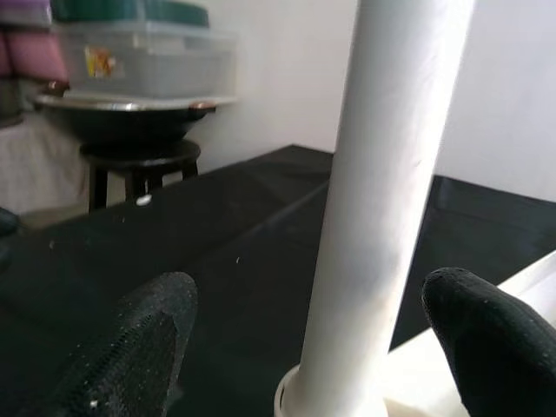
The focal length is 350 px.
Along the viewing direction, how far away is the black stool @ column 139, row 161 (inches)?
31.3

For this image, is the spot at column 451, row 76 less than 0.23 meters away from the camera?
Yep

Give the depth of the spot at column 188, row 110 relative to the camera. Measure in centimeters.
77.7

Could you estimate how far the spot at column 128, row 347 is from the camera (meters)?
0.064

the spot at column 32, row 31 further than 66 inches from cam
Nope

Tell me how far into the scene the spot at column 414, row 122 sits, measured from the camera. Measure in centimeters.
9.4

